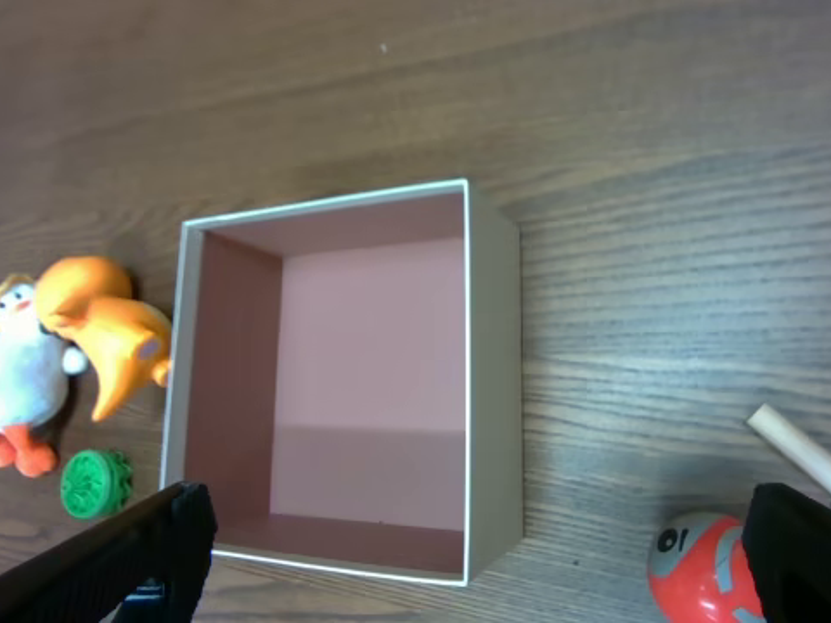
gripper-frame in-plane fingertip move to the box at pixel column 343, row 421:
9 cm to the left / 16 cm down
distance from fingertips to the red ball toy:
20 cm
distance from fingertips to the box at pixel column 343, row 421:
31 cm
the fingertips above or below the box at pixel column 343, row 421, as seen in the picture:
below
